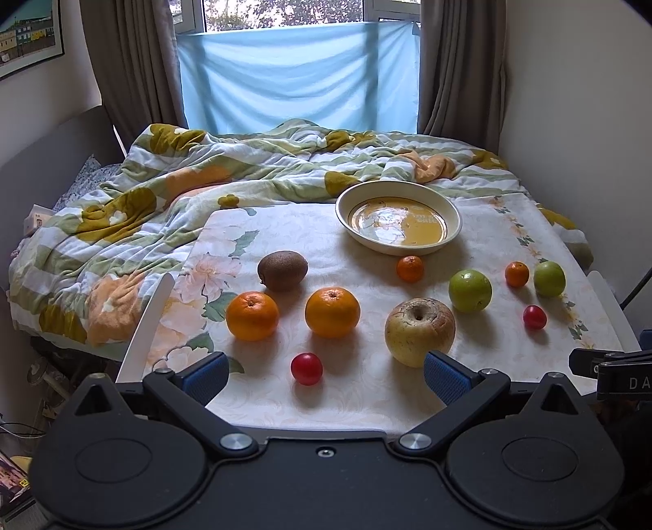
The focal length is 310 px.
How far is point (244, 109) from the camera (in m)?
1.430
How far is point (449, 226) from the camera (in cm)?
44.8
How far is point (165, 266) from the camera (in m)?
0.708
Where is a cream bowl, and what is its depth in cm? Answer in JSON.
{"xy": [358, 194], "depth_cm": 50.5}
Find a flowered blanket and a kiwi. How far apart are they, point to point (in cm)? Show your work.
Flowered blanket: pixel (82, 282), depth ≈ 67.4 cm
Kiwi: pixel (281, 271), depth ≈ 36.2 cm
Gap across the image ≈ 65.5 cm
Depth gap = 67.4 − 36.2 = 31.2 cm
Total distance = √(gap across the image² + depth gap²) = √(65.5² + 31.2²) = 72.6 cm
